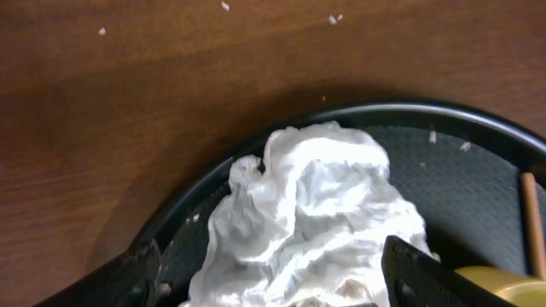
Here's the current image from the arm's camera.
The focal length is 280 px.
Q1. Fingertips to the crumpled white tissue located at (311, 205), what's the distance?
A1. About 53 millimetres.

